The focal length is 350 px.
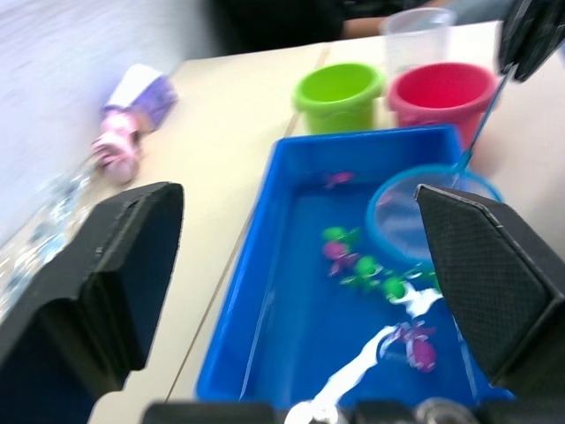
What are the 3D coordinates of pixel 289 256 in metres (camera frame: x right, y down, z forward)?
(0.010, 0.045, 0.344)

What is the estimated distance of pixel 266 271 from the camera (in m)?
0.323

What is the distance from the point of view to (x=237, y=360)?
25.9cm

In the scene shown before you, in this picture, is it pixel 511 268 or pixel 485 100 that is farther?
pixel 485 100

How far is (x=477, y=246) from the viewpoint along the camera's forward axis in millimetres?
71

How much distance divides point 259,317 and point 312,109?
0.240 meters

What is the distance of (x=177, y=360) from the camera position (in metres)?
0.292

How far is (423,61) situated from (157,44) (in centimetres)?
61.0

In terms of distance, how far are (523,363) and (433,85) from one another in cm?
41.3

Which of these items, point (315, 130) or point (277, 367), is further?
point (315, 130)

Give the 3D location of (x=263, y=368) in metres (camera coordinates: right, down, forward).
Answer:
(-0.013, 0.126, 0.275)

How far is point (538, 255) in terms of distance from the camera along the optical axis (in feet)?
0.197

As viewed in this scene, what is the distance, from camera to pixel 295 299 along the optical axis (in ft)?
1.014

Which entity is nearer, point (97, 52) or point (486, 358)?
point (486, 358)

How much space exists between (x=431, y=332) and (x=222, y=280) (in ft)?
0.638

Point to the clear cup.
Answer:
[415,32]

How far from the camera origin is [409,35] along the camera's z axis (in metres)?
0.436

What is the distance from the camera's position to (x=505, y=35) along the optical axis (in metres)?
0.222
